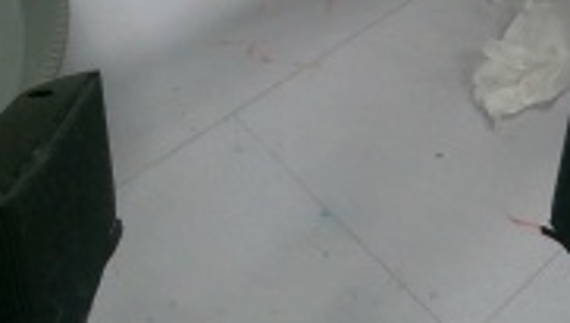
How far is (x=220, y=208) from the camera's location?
7.38 inches

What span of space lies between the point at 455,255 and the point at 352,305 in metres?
0.03

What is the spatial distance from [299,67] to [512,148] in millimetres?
70

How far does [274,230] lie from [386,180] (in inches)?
1.43

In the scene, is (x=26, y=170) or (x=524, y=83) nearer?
(x=26, y=170)

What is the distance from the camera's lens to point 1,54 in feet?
0.70

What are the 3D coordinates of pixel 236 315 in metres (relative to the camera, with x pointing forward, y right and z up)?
(0.171, -0.012, -0.039)

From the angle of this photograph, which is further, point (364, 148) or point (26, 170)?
point (364, 148)

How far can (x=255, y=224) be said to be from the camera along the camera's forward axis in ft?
0.61

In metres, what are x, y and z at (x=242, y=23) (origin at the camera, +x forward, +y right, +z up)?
(0.225, -0.014, 0.045)

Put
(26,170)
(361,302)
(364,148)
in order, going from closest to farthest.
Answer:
(26,170) → (361,302) → (364,148)

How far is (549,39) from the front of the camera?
0.742 ft

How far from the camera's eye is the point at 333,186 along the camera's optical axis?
0.632 feet

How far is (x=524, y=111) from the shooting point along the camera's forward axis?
0.689ft

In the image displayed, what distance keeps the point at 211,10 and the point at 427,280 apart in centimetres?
11.4

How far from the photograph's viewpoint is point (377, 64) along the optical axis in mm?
218

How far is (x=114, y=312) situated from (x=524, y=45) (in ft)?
0.50

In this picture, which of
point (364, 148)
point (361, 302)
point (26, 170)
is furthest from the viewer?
point (364, 148)

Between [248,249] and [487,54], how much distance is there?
0.339 feet

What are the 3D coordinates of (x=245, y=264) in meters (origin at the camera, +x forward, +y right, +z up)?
(0.178, -0.010, -0.027)

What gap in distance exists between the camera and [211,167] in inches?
7.66

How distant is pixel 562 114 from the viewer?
8.25 inches
